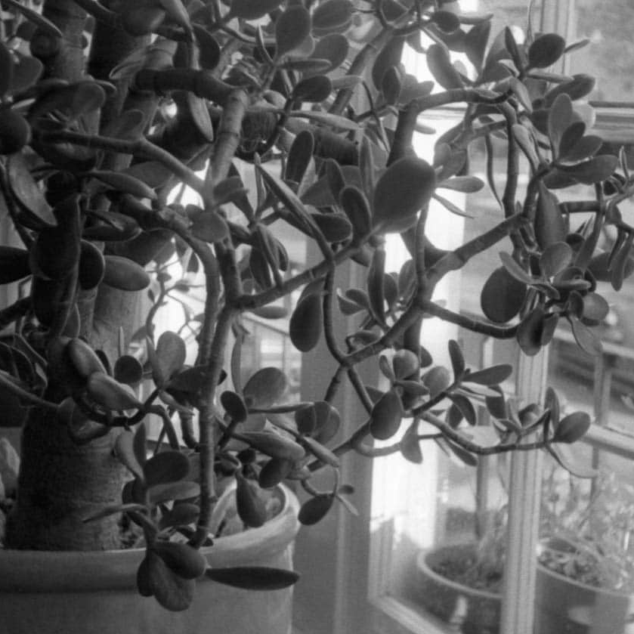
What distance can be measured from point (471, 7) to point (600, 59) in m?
0.22

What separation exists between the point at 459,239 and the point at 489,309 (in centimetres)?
64

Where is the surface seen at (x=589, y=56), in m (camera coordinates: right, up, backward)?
(0.26, 0.24, -0.96)

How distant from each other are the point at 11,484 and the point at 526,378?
1.69ft

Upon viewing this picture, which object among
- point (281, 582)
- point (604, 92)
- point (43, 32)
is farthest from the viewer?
point (604, 92)

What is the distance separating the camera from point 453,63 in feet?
2.34

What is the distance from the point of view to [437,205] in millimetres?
1222

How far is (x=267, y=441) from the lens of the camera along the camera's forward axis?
545mm

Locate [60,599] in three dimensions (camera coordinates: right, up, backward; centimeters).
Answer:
(-18, -19, -70)

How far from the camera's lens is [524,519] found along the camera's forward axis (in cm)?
102

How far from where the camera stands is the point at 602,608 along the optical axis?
1.00 meters

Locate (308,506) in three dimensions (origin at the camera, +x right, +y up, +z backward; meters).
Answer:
(-0.01, -0.13, -0.69)

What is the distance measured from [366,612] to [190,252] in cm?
52

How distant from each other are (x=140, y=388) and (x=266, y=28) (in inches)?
35.9

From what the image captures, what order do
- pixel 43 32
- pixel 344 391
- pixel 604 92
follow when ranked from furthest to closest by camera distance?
1. pixel 344 391
2. pixel 604 92
3. pixel 43 32

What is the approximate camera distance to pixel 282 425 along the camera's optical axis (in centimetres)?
66

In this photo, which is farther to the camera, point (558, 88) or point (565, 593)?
point (565, 593)

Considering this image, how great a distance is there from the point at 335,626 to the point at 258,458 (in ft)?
1.73

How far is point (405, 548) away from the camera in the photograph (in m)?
1.28

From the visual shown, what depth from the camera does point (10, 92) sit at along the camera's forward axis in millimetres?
472

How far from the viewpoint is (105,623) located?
70 centimetres

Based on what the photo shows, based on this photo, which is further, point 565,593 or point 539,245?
point 565,593

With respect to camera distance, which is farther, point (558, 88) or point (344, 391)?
point (344, 391)
